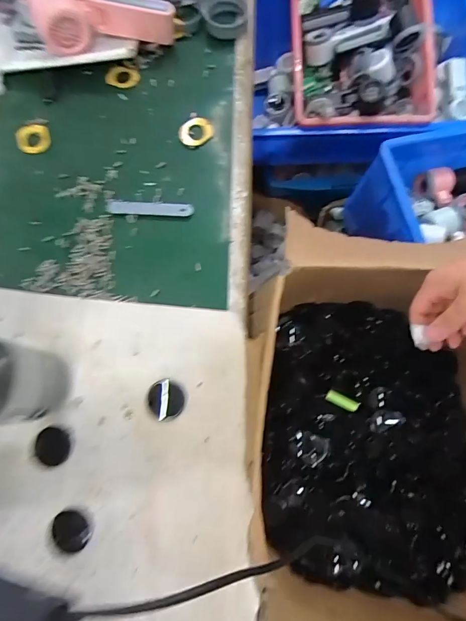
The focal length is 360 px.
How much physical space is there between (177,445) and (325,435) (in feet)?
0.989

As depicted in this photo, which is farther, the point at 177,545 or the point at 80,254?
the point at 80,254

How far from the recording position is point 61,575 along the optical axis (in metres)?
0.317

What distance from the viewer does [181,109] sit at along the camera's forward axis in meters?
0.452

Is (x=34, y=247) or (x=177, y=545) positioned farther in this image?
(x=34, y=247)

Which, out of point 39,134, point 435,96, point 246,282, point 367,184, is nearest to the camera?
point 246,282

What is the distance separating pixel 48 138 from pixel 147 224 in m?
0.175

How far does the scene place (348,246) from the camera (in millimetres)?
488

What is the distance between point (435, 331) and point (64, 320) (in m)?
0.365

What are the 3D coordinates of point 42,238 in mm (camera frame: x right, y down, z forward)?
(-214, -82, 408)

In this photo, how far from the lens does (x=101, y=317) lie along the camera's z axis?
38.1 cm

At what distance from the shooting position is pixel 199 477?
34.1cm

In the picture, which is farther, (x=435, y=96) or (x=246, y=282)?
(x=435, y=96)

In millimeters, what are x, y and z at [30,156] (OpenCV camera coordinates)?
(-244, -186, 436)

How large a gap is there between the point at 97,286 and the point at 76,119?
0.222 metres

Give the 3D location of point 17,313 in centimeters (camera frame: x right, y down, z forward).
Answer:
(-22.8, 0.3, 38.3)

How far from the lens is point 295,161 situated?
2.847 ft

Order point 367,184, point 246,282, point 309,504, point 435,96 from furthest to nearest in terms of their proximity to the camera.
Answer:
point 435,96 → point 367,184 → point 309,504 → point 246,282

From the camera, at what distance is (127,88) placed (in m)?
0.464

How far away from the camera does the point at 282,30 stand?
2.930ft

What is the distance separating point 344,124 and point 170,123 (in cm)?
46.8

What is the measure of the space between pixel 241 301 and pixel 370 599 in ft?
1.323

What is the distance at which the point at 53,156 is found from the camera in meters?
0.435
